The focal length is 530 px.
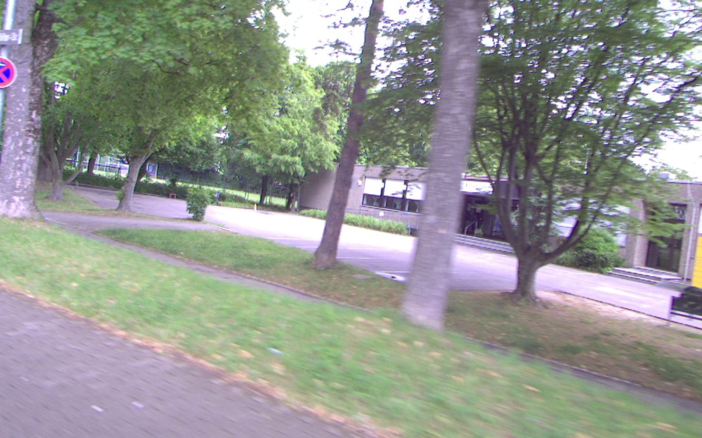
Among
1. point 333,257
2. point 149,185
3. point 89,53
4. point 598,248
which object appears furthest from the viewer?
point 149,185

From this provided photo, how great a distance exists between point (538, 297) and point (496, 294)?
1.08m

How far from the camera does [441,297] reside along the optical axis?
18.0ft

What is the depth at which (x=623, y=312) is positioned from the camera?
45.9 feet

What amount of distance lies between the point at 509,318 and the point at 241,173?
4308 cm

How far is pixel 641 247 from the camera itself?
23.1 m

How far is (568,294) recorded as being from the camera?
16099 mm

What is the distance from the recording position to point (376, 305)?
11.9m

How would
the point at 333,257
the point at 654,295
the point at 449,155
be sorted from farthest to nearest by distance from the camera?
the point at 654,295
the point at 333,257
the point at 449,155

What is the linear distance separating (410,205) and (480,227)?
12919 mm

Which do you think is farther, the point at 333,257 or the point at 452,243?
the point at 333,257

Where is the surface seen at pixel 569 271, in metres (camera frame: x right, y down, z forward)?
(9.23, 2.12, 21.86)

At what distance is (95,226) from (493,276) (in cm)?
1348

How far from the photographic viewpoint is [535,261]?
13.1m

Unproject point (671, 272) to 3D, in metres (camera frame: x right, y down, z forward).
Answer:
(13.65, 2.21, 21.69)

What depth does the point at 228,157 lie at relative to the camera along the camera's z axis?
52276 mm

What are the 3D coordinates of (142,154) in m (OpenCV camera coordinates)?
(-8.58, -2.59, 23.04)

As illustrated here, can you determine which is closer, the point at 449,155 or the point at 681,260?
the point at 449,155

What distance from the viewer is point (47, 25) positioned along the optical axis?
37.2 feet

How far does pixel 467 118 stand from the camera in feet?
17.8

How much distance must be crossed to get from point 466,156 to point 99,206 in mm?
26124

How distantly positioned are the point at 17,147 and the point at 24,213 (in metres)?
1.23
